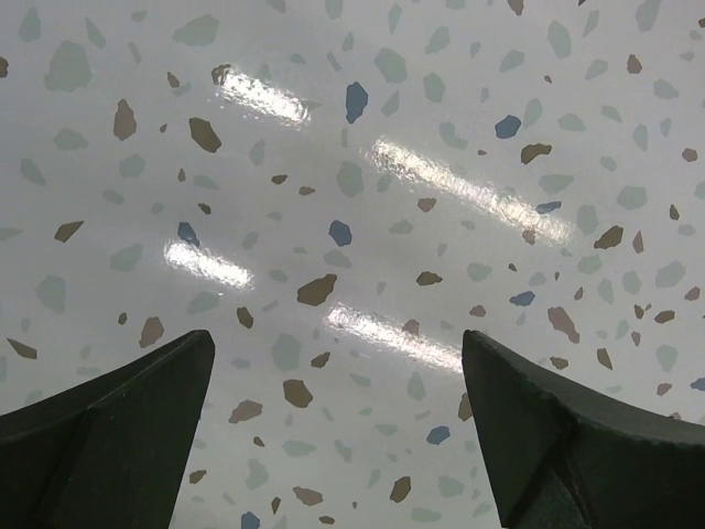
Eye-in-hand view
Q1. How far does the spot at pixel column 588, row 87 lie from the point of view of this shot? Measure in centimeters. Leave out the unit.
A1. 24.6

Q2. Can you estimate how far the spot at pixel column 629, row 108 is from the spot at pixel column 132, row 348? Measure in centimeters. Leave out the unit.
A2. 32.6

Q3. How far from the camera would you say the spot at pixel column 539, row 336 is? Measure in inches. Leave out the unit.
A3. 10.7

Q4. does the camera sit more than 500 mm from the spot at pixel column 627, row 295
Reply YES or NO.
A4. NO

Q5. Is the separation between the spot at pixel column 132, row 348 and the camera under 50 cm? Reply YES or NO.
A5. YES

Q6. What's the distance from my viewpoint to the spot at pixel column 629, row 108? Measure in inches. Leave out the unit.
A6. 9.8

